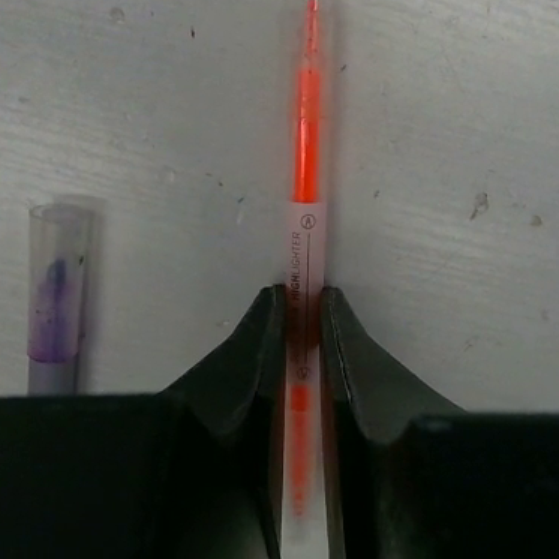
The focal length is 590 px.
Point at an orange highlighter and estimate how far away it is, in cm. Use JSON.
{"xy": [303, 483], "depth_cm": 16.7}
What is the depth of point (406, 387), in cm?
8.6
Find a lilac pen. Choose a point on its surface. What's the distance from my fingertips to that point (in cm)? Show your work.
Where the fingertips would meet: pixel (301, 279), depth ≈ 14.9 cm
Lilac pen: pixel (60, 228), depth ≈ 14.7 cm
Forward = object depth - fingertip depth = 14.7 - 14.9 = -0.2 cm
Right of the fingertips ≈ -6.0 cm
Down from the fingertips ≈ -1.3 cm
Total distance = sqrt(forward^2 + right^2 + down^2) = sqrt((-0.2)^2 + (-6.0)^2 + (-1.3)^2) = 6.1 cm
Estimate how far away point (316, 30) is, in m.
0.134
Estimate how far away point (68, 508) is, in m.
0.030
